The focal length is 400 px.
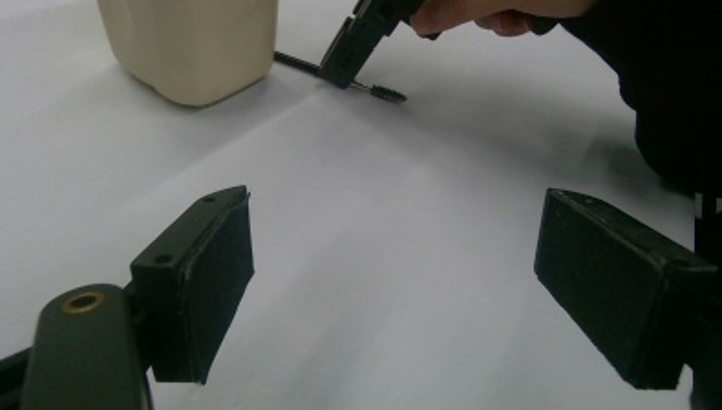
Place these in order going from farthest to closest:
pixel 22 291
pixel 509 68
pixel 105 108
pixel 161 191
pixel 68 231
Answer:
pixel 509 68 → pixel 105 108 → pixel 161 191 → pixel 68 231 → pixel 22 291

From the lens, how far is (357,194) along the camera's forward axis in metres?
0.23

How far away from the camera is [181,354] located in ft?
0.23

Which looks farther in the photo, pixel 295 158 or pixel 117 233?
pixel 295 158

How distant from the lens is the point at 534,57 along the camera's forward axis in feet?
1.27

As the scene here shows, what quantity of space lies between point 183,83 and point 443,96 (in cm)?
18.8

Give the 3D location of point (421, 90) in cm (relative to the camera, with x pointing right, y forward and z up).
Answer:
(4.7, 31.0, 8.9)

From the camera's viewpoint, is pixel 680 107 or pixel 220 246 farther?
pixel 680 107

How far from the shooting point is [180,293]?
0.07 metres

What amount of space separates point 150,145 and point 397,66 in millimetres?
198

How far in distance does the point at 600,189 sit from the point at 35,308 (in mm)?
327

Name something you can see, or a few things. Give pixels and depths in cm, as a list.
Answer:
- cup (191,37): 20.2 cm

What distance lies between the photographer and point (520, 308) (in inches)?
7.98

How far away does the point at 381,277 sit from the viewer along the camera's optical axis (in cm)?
19.7

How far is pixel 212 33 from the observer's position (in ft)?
0.68

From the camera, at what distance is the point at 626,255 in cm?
7.5

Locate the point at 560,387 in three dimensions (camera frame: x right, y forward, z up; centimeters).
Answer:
(9.1, 18.1, -8.3)

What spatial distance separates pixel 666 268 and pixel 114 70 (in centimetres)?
29.4
